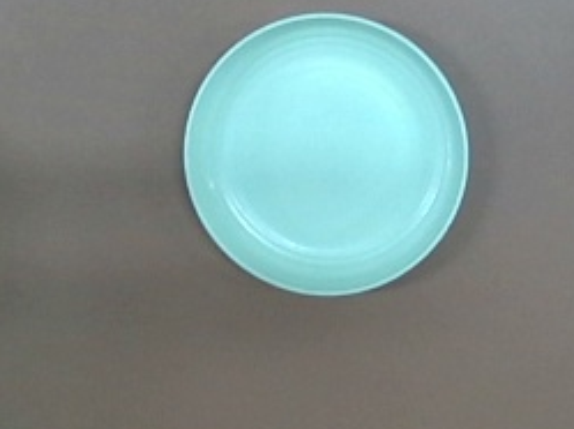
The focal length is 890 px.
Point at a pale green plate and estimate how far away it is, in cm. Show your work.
Pixel: (326, 132)
Edge pixels: (185, 154), (466, 154)
Span in pixels = 466 - 185 = 281 px
True span ≈ 19.6 cm
Distance = focal length × true span / span in pixels = 890 × 19.6 / 281 = 62.1 cm
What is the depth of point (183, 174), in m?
0.65
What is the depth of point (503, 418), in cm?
66.5
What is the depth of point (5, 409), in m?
0.67
